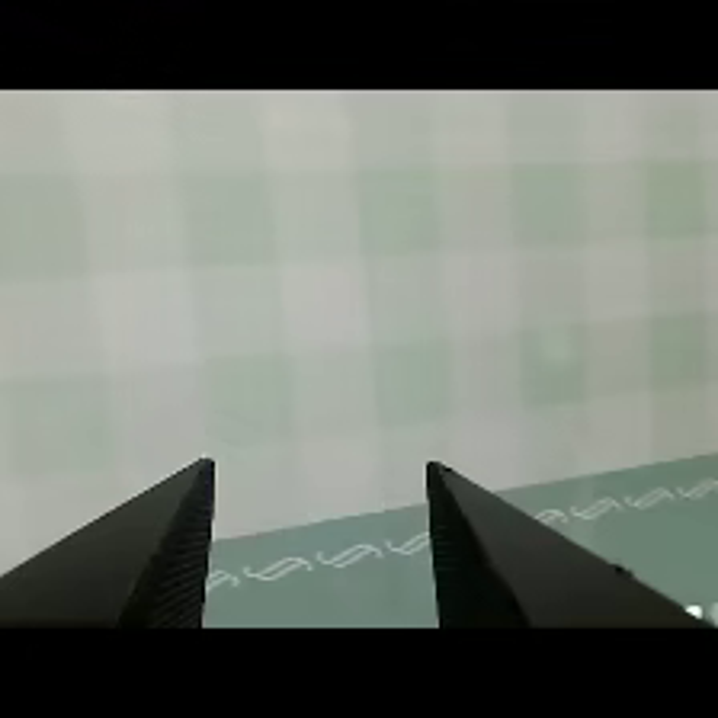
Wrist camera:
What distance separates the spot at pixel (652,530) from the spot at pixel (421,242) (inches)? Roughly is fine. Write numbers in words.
Eight inches.
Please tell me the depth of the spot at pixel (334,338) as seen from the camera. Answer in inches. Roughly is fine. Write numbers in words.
Fourteen inches.
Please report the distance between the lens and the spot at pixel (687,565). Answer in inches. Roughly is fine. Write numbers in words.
Seventeen inches.
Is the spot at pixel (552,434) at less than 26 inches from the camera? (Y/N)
Y.
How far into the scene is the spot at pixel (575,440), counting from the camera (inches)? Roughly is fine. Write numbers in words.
Fifteen inches.
